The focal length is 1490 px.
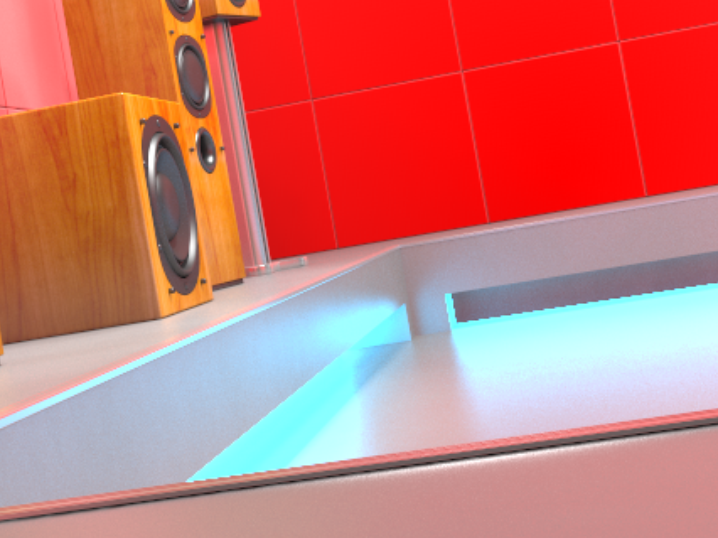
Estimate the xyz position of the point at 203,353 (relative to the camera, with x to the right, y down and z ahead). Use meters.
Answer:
(-0.19, 0.10, 1.83)

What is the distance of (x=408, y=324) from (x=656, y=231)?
70 centimetres

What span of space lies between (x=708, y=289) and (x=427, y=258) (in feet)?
2.44

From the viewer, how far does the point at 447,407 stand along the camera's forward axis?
8.68ft

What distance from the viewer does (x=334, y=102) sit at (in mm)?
4910

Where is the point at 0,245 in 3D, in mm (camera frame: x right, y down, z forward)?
(-570, -37, 2347)

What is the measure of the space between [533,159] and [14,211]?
274 centimetres

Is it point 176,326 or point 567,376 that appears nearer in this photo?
point 176,326

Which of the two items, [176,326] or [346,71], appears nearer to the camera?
[176,326]

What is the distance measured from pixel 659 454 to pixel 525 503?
0.08 meters

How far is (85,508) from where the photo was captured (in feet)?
2.26

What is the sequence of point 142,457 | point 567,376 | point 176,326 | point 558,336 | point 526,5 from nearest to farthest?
point 142,457
point 176,326
point 567,376
point 558,336
point 526,5

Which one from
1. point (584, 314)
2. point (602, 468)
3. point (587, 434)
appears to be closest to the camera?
point (602, 468)

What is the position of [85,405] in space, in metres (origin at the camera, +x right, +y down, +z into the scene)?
(-0.25, 0.13, 1.38)

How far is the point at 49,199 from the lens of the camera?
7.65ft

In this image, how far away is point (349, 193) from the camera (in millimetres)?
4924

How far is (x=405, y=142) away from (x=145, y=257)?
2.65m

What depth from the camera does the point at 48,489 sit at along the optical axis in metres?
1.25

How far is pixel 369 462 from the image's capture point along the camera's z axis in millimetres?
676

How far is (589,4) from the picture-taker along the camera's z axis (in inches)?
188

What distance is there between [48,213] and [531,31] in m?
2.77

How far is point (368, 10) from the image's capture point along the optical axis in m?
4.88

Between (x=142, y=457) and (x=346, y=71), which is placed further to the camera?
(x=346, y=71)
